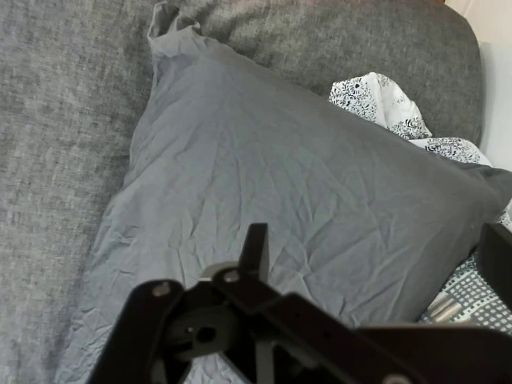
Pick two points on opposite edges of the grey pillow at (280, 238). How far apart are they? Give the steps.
True size ≈ 34.0 cm
Edge pixels: (117, 194), (443, 283)
Apparent size = √((443 - 117)² + (283 - 194)²) = 338 px
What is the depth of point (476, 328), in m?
0.096
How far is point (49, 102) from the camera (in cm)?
41.0
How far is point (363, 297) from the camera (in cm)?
36.6
